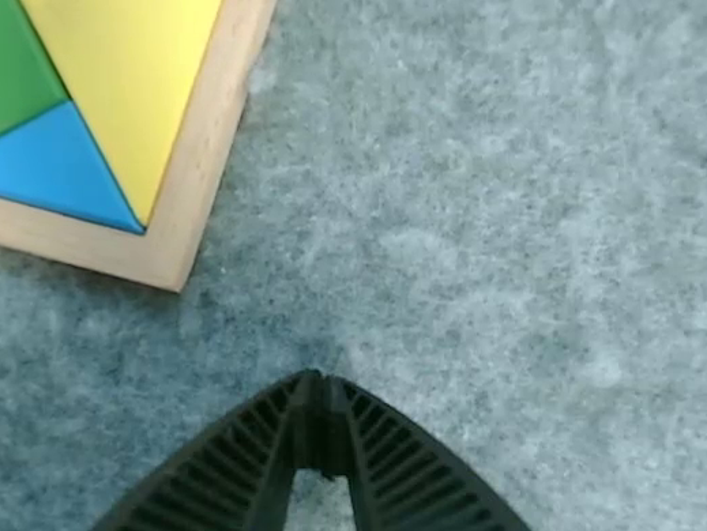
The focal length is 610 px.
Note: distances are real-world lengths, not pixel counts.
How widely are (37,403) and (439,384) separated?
3.31 inches

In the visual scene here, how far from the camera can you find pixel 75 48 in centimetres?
13.3

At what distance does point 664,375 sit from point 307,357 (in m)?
0.076

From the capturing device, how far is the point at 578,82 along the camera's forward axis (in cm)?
14.3

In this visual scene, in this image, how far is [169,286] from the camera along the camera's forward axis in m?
0.128

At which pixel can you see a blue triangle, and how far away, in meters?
[40, 170], 0.128 meters

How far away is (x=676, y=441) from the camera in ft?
0.421

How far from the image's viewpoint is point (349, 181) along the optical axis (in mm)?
138

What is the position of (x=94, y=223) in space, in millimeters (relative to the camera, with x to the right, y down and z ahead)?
(-53, -9, 128)

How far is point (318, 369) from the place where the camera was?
13.1cm

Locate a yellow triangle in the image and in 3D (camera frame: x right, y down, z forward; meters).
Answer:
(130,41), at (-0.048, -0.048, 0.133)

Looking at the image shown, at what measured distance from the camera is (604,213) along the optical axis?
0.451 feet

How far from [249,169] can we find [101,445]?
66 millimetres

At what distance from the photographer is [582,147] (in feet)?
0.459

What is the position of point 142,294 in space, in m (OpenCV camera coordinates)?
(-0.045, 0.006, 0.133)

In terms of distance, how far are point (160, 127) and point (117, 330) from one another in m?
0.044
